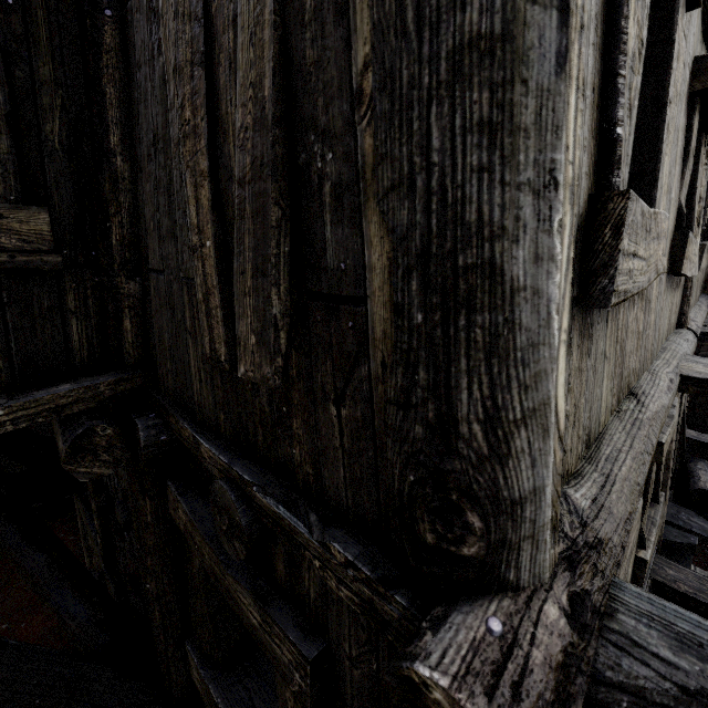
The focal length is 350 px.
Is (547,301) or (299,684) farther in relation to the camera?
(299,684)

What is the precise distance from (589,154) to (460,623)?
3.88 feet

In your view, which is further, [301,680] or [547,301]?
[301,680]

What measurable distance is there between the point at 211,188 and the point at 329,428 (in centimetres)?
96

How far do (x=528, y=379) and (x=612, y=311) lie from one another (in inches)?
38.7

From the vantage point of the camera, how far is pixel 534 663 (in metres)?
0.66

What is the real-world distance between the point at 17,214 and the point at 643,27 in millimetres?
2636

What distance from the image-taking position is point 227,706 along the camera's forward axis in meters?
2.06

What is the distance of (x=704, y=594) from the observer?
388cm

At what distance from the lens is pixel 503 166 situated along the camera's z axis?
631mm

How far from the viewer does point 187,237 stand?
60.4 inches

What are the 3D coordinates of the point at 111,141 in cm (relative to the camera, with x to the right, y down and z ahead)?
(-137, -120, 200)

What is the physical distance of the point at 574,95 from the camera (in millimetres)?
662

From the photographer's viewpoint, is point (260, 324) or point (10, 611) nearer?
point (260, 324)

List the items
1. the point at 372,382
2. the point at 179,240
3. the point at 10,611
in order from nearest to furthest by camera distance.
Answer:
the point at 372,382, the point at 179,240, the point at 10,611

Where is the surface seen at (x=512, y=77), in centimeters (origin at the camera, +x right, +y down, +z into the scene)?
(27, -47, 61)

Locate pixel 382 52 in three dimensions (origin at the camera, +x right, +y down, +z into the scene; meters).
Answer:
(0.06, -0.61, 0.72)

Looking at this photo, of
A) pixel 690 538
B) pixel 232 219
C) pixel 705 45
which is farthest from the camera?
pixel 690 538

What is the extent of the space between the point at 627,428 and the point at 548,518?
104cm

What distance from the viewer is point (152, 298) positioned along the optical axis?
78.4 inches

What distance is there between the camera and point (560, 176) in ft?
2.15

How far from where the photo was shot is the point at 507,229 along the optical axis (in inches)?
25.5

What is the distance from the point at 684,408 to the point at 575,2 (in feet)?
19.0
